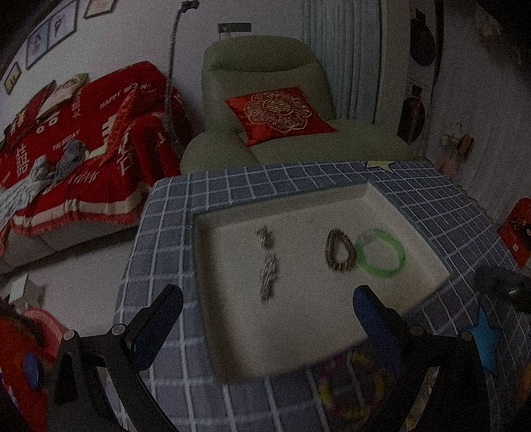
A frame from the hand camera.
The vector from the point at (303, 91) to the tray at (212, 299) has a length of 122 centimeters.
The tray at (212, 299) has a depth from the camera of 21 centimeters.
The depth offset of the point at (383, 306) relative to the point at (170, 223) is -21 centimeters.
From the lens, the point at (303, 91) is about 100 centimeters away.
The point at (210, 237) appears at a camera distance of 27 centimeters.
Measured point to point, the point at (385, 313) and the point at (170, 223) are 30 centimeters apart.
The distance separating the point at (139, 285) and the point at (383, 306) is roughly 26 centimeters.
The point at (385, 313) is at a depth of 8 centimeters.
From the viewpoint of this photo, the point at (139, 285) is 21 centimeters away.
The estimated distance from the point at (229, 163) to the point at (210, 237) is 37 centimeters.
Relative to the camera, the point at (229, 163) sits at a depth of 58 centimeters.
